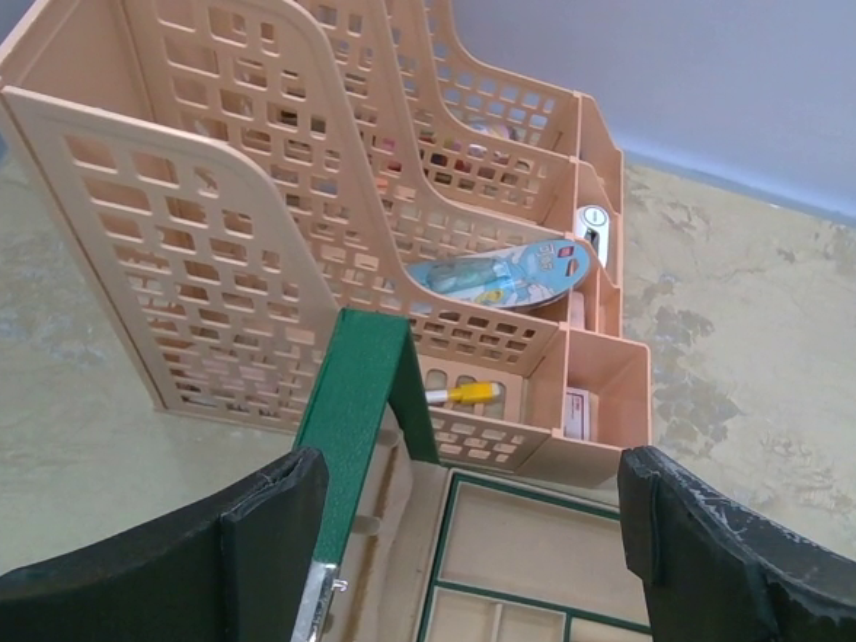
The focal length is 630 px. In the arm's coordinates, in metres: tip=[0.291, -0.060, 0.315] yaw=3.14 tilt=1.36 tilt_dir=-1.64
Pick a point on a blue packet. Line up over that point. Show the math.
Blue packet: at (505, 274)
Spot straight below the gripper: (381, 602)
Error right in the image ≈ 0.066 m
Error up in the image ≈ 0.225 m
Image right, in the arm's axes = (cos(yaw), sin(yaw)) = (cos(3.14), sin(3.14)) = (-1.000, 0.002)
Image up, in the arm's axes = (-sin(yaw), cos(yaw)) = (-0.002, -1.000)
Move = error right * image right + error up * image up = 0.066 * (-1.000, 0.002) + 0.225 * (-0.002, -1.000) = (-0.066, -0.225) m
Target = tip + move = (0.291, -0.060) + (-0.066, -0.225) = (0.225, -0.285) m
Length of the move = sqrt((-0.066)^2 + (-0.225)^2) = 0.234 m
Already lined up (within 0.02 m)? 0.234 >= 0.02, so no
